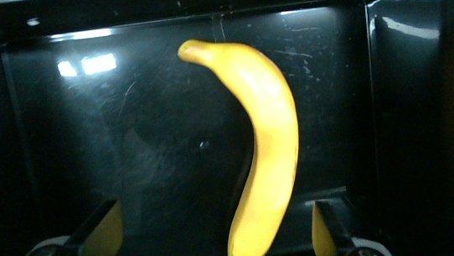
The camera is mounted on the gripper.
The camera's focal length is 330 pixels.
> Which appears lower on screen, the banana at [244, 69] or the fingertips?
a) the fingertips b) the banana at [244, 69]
a) the fingertips
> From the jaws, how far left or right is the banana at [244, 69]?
right: 0.015 metres
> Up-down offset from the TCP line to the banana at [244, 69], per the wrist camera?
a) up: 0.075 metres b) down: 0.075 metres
a) up: 0.075 metres
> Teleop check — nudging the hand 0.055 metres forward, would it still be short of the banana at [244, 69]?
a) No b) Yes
b) Yes
